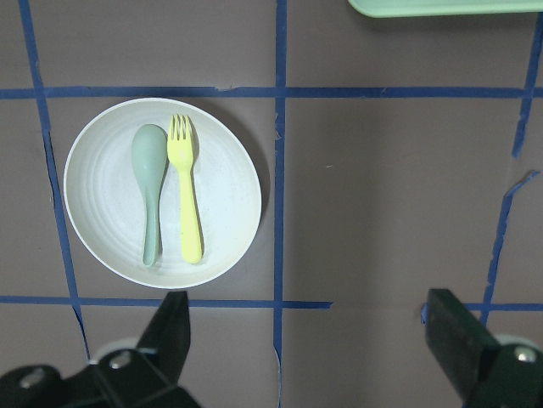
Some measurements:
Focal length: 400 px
Am I, at my fingertips, closer than 0.39m to the spoon?
Answer:
yep
Am I, at my fingertips, closer than 0.62m to the plate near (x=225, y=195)?
Answer:
yep
Am I, at my fingertips, closer than 0.15m to the fork?
Answer:
nope
